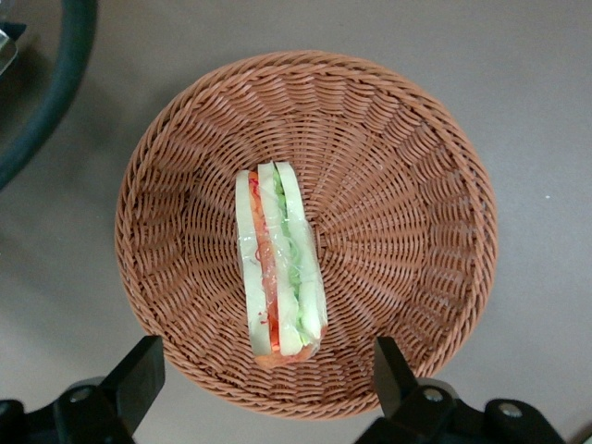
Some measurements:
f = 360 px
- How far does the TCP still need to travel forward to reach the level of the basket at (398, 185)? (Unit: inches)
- 5.7 inches
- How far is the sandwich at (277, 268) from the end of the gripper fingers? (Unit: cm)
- 7.5 centimeters
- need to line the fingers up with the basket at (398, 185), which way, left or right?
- right
